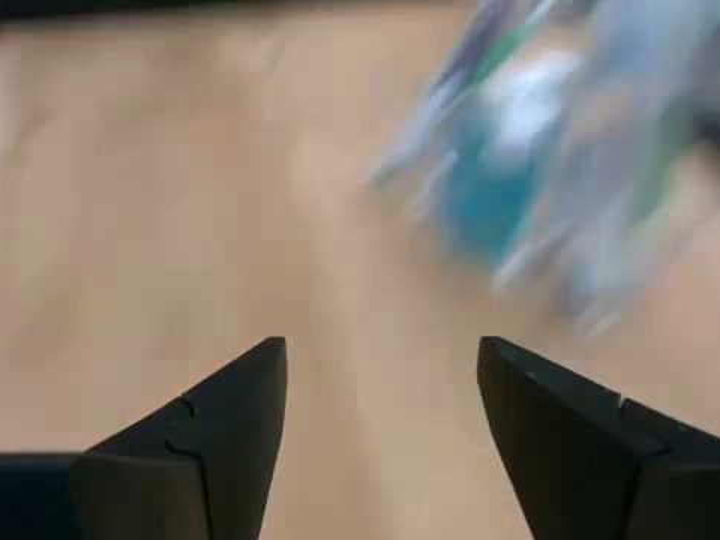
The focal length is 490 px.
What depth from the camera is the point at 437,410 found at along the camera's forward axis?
24.3 centimetres

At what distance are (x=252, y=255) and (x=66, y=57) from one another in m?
0.29

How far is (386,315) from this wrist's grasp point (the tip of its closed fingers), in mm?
165

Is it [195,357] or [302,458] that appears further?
[195,357]

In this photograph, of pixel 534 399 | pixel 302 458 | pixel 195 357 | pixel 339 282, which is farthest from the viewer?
pixel 339 282

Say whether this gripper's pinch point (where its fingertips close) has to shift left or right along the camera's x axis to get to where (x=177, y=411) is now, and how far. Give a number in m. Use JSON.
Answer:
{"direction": "left", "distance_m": 0.031}

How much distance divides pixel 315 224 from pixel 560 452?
25.2 centimetres

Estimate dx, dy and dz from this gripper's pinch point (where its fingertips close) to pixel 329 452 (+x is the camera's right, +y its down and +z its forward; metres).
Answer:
(-0.019, 0.066, 0.116)

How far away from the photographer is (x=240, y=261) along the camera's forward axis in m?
0.29

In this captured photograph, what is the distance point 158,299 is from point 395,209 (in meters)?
0.16

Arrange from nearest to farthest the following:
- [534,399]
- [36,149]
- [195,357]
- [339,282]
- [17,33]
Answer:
[534,399] → [195,357] → [339,282] → [36,149] → [17,33]

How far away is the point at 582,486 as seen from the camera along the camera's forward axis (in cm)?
7.0

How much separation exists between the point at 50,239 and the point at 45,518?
0.31 m

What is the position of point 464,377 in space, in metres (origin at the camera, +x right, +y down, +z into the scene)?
(0.054, 0.056, 0.255)

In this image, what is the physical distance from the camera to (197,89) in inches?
15.69

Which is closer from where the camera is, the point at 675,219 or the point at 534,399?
the point at 534,399

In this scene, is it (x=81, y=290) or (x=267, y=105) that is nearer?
(x=81, y=290)

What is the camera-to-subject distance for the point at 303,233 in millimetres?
308

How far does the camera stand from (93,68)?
407mm

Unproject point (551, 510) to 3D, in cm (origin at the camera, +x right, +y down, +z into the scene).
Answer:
(3.1, 3.9, 7.9)

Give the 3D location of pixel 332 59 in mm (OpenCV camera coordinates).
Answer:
(-26, -192, 440)

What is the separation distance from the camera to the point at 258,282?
281 millimetres

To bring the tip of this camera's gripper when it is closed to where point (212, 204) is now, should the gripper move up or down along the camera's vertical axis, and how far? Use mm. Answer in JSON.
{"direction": "up", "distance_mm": 62}

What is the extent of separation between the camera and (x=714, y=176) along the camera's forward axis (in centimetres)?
36.9

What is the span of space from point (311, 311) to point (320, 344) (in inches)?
0.86

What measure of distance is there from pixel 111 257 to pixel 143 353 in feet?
0.24

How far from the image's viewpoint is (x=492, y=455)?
9.13 inches
